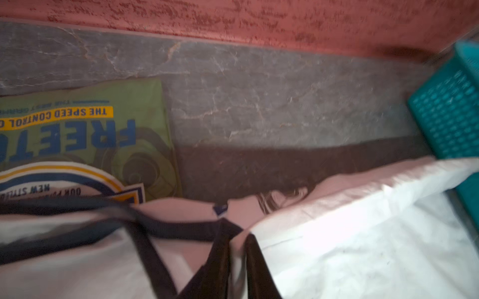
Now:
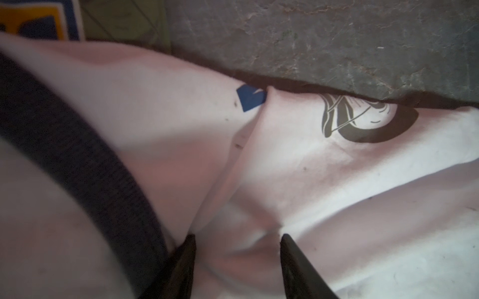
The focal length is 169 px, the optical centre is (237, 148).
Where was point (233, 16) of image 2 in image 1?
[212, 165]
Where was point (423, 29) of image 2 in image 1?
[319, 146]
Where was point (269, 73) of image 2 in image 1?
[234, 190]
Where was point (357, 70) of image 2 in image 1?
[284, 177]
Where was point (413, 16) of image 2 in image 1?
[311, 140]
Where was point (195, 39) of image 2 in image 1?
[193, 181]
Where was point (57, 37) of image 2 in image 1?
[133, 202]
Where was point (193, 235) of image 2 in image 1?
moved
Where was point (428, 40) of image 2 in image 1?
[323, 151]
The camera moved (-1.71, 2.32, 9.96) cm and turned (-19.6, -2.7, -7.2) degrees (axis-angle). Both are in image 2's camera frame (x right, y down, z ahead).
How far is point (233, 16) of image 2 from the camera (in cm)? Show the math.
Same point in image 1: (212, 165)
Lens distortion: small, but non-square pixels can throw off triangulation
Depth ≈ 10.8 cm
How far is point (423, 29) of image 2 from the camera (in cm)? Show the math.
Same point in image 1: (319, 146)
Lens distortion: small, but non-square pixels can throw off triangulation
Depth ≈ 14.8 cm
